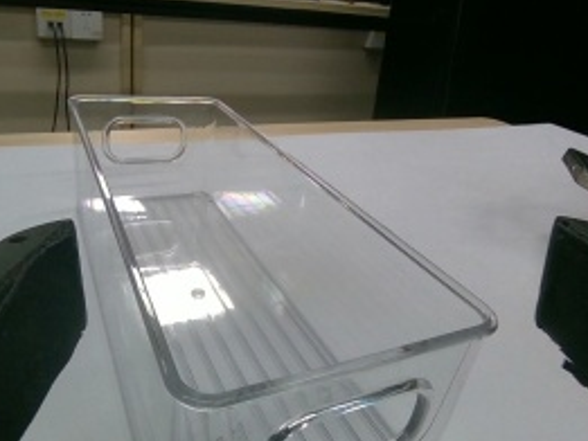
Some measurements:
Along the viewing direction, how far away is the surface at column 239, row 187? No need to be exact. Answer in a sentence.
In this image, the depth of the surface at column 239, row 187 is roughly 304 millimeters.
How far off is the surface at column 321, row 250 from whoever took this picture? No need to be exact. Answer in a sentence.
The surface at column 321, row 250 lies at roughly 228 millimeters from the camera.
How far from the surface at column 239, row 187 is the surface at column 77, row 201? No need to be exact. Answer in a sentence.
distance from the surface at column 77, row 201 to the surface at column 239, row 187 is roughly 106 millimeters
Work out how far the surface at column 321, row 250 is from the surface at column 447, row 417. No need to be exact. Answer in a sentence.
A straight line from the surface at column 321, row 250 to the surface at column 447, row 417 would be 92 millimeters long.
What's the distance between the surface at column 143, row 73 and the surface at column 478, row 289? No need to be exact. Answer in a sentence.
A straight line from the surface at column 143, row 73 to the surface at column 478, row 289 would be 1400 millimeters long.
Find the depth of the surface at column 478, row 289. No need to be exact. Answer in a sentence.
The surface at column 478, row 289 has a depth from the camera of 301 millimeters.
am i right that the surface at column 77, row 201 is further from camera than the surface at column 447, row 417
yes
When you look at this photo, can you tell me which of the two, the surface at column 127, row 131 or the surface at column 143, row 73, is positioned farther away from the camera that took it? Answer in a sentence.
Comparing how far the surface at column 127, row 131 and the surface at column 143, row 73 are from the camera, the farther is the surface at column 143, row 73.
